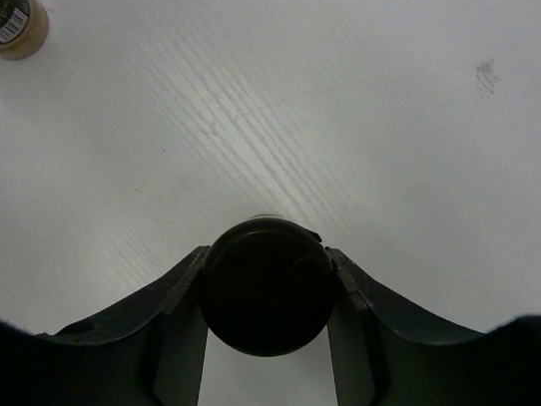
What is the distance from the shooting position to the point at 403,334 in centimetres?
6.6

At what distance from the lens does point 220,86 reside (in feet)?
0.718

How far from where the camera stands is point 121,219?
216 mm

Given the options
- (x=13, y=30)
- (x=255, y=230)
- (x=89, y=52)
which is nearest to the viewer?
(x=255, y=230)

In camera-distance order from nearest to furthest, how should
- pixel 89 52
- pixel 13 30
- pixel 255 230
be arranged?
1. pixel 255 230
2. pixel 13 30
3. pixel 89 52

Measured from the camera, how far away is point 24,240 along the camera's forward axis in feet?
0.702

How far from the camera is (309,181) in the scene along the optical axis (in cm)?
21.9

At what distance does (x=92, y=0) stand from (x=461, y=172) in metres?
0.230

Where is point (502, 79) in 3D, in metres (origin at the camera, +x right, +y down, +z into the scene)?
(0.133, -0.071, 0.224)

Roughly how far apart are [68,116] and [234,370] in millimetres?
168

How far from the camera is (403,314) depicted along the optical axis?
0.082 m

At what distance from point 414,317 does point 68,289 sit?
196 millimetres

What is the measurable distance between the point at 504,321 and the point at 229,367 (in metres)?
0.157

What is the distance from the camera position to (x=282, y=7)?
221 mm

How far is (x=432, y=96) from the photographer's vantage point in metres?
0.222

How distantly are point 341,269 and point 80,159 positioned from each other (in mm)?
167

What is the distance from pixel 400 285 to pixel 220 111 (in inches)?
5.52

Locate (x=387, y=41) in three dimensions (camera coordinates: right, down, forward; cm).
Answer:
(6.7, -9.2, 22.2)

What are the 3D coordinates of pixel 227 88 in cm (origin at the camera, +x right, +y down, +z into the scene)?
(-2.4, -6.4, 21.9)

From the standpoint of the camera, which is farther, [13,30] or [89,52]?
[89,52]

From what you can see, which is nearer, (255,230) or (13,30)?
(255,230)

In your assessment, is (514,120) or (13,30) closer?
(13,30)

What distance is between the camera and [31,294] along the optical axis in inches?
8.41
